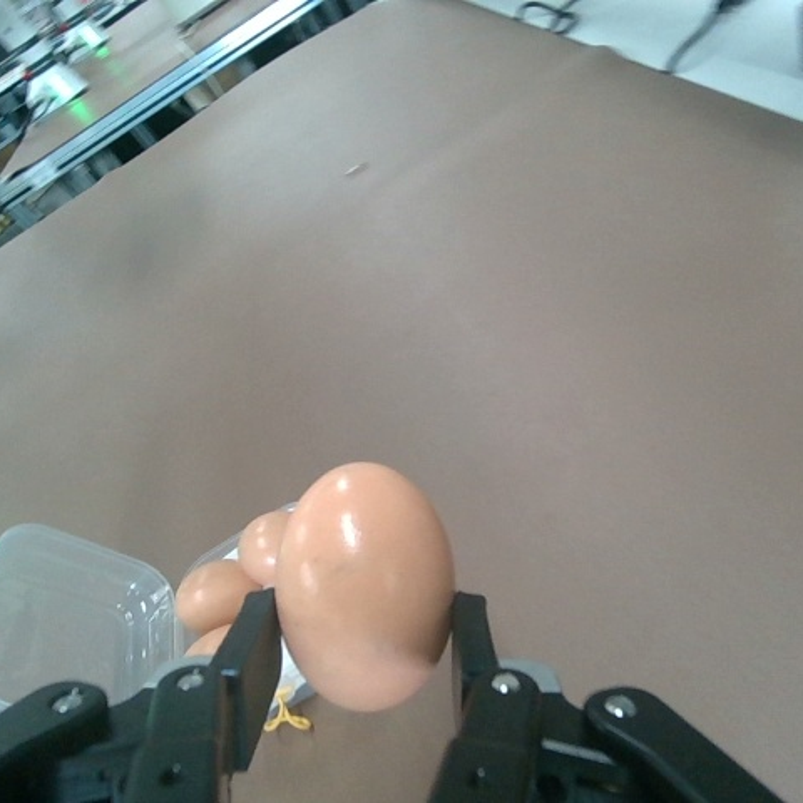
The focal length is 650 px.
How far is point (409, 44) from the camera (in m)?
0.958
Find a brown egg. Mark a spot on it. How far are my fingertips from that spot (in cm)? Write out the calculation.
Where the fingertips would meet: pixel (369, 639), depth: about 16.4 cm
Brown egg: pixel (365, 561), depth: about 14.0 cm
Ahead = object depth - fingertip depth = 14.0 - 16.4 = -2.4 cm
Right of the fingertips: about 0.1 cm
Down from the fingertips: about -2.6 cm
Straight-line distance = sqrt(ahead^2 + right^2 + down^2) = sqrt((-2.4)^2 + 0.1^2 + (-2.6)^2) = 3.5 cm
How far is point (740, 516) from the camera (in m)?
0.298
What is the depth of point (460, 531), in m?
0.361
